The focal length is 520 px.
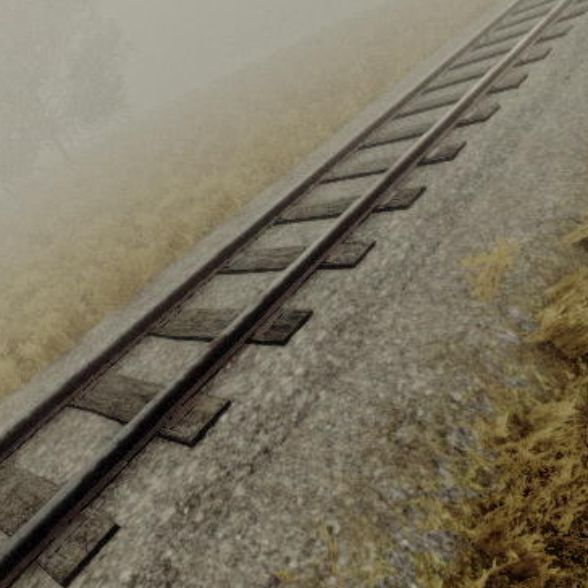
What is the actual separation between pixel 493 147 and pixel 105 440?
5598 millimetres

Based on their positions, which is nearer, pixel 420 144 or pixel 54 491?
pixel 54 491

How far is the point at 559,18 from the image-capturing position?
10883 millimetres

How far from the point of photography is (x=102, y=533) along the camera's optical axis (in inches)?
123

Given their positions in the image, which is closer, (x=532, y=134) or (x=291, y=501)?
(x=291, y=501)

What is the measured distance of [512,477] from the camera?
3.06 metres

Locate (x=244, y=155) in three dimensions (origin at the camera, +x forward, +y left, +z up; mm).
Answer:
(12713, 1205, 3143)

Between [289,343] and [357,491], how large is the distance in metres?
1.69

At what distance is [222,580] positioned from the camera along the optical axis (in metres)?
2.74

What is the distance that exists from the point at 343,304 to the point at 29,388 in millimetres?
4108

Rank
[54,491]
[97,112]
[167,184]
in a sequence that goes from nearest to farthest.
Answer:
[54,491] < [167,184] < [97,112]

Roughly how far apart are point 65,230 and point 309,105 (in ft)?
26.6

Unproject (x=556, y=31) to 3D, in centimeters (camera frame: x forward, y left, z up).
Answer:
(1011, -450, 444)

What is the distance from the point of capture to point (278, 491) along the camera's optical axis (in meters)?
3.19

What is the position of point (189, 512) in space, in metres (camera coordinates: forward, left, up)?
(3.17, 0.68, -1.43)

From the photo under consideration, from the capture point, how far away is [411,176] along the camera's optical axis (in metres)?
6.85

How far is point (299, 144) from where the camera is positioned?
458 inches

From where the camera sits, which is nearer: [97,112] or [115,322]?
[115,322]

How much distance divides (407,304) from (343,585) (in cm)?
258

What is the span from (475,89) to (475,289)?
5278mm

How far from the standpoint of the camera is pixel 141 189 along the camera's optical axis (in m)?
14.6

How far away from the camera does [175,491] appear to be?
3.32 meters

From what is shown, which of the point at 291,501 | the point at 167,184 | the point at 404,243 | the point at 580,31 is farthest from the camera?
the point at 167,184
